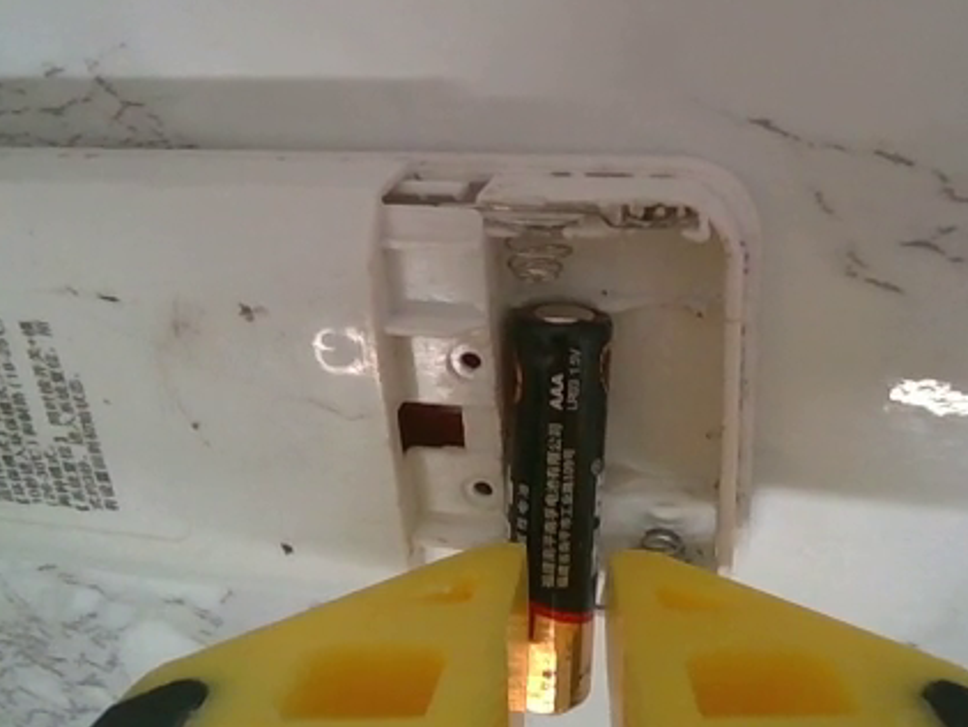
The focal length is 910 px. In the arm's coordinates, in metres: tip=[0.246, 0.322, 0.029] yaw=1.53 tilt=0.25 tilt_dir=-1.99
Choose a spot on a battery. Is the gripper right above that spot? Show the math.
Battery: at (557, 442)
Spot straight below the gripper: (574, 574)
Gap right in the picture ≈ -0.002 m
Gap up in the picture ≈ 0.015 m
Picture right, in the arm's axes = (cos(yaw), sin(yaw)) = (cos(1.53), sin(1.53)) = (0.041, 0.999)
Picture up, in the arm's axes = (-sin(yaw), cos(yaw)) = (-0.999, 0.041)
Move = gap right · picture right + gap up · picture up = -0.002 · (0.041, 0.999) + 0.015 · (-0.999, 0.041) = (-0.015, -0.001) m
New position = tip + move = (0.246, 0.322) + (-0.015, -0.001) = (0.231, 0.321) m
Distance to move = √((-0.015)² + (-0.001)²) = 0.015 m
Lined up (within 0.02 m)? 0.015 < 0.02, so yes
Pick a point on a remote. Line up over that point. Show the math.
Remote: at (173, 373)
Spot straight below the gripper: (574, 574)
Gap right in the picture ≈ -0.043 m
Gap up in the picture ≈ 0.019 m
Picture right, in the arm's axes = (cos(yaw), sin(yaw)) = (cos(1.53), sin(1.53)) = (0.041, 0.999)
Picture up, in the arm's axes = (-sin(yaw), cos(yaw)) = (-0.999, 0.041)
Move = gap right · picture right + gap up · picture up = -0.043 · (0.041, 0.999) + 0.019 · (-0.999, 0.041) = (-0.021, -0.042) m
New position = tip + move = (0.246, 0.322) + (-0.021, -0.042) = (0.225, 0.280) m
Distance to move = √((-0.021)² + (-0.042)²) = 0.047 m
Lined up before moving (within 0.02 m)? 0.047 ≥ 0.02, so no
